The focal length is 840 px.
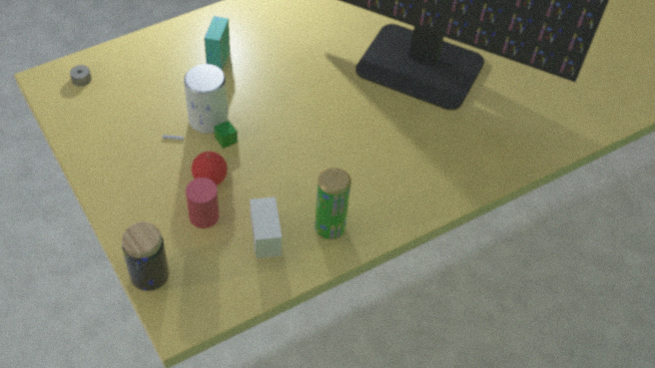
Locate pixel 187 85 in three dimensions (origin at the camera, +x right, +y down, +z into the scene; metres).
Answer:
(-0.245, -0.173, 1.456)

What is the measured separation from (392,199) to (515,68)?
423 mm

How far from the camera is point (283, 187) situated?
1.464m

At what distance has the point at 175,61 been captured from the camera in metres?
1.645

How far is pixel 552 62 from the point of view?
1.513 meters

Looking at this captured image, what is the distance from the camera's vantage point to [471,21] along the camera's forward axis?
1.527 metres

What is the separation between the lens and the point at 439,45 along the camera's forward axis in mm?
1620

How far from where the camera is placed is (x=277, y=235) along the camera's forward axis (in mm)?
1334

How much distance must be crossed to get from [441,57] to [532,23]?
0.239m

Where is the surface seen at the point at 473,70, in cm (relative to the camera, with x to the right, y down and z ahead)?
(28.4, -22.1, 165.5)

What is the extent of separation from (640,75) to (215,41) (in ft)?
2.732

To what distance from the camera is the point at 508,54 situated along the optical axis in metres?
1.543

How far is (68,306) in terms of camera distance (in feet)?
7.459
